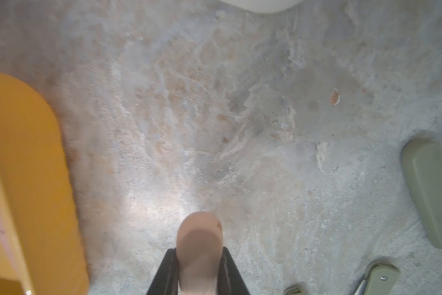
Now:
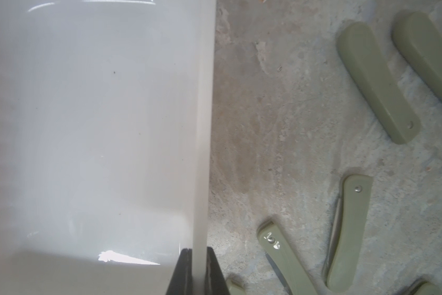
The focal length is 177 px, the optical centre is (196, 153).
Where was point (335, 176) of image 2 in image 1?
[364, 261]
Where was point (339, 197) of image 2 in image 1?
[364, 278]
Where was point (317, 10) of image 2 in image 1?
[389, 117]
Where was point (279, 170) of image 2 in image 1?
[314, 250]
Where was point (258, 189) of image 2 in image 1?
[292, 262]
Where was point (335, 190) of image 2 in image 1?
[361, 270]
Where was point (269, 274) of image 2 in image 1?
out of view
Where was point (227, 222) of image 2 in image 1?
[260, 282]
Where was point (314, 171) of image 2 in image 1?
[346, 255]
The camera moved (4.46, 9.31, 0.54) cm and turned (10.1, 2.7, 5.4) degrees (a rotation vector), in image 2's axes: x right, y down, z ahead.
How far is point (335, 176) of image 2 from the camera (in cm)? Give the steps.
Same point in image 1: (364, 261)
Lens distortion: small, but non-square pixels can throw off triangulation
Depth ≈ 15.7 cm
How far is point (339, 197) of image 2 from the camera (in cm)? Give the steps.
Same point in image 1: (364, 278)
Lens distortion: small, but non-square pixels can throw off triangulation
Depth ≈ 15.9 cm
